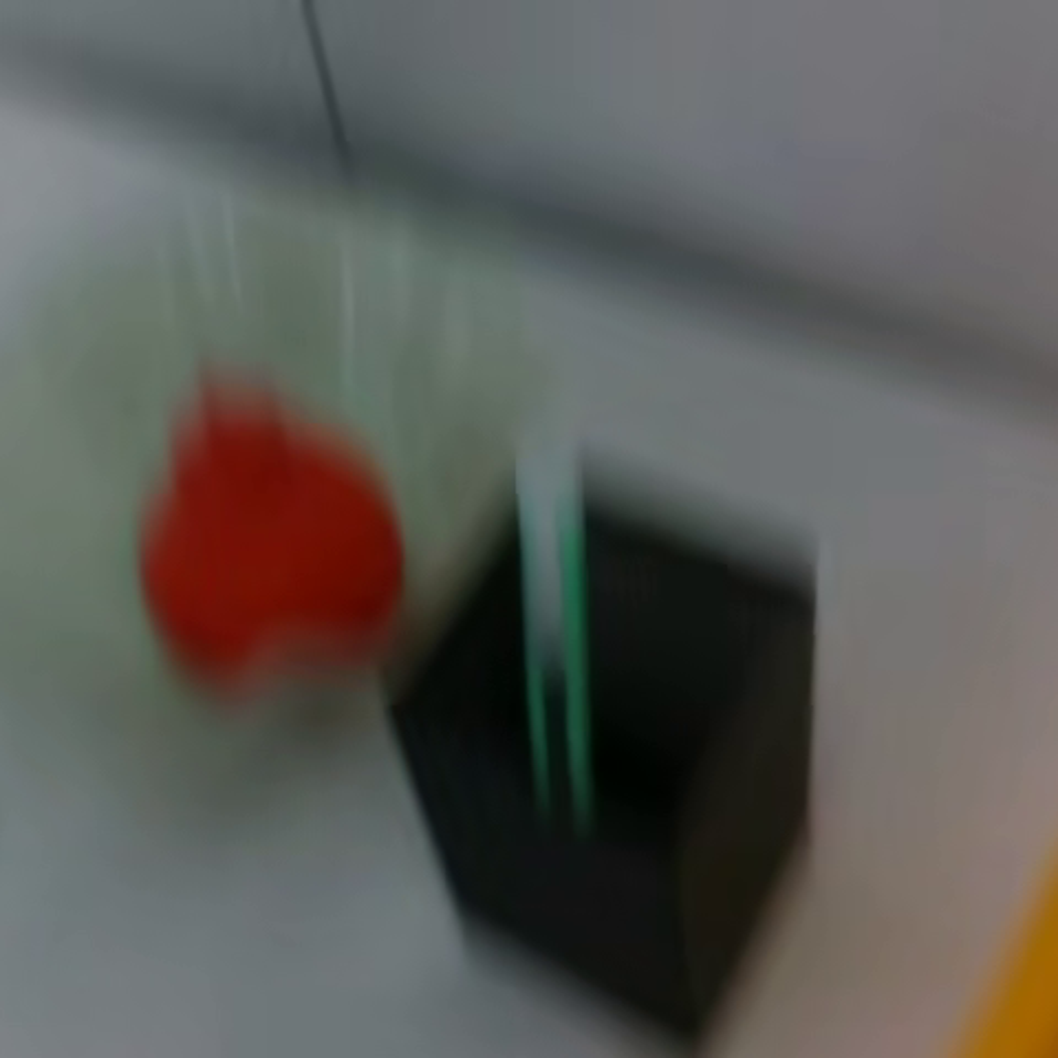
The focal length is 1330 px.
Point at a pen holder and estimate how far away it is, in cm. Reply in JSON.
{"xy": [646, 904], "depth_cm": 30.2}
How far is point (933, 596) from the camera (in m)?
0.429
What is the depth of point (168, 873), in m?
0.425
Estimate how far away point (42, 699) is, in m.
0.483
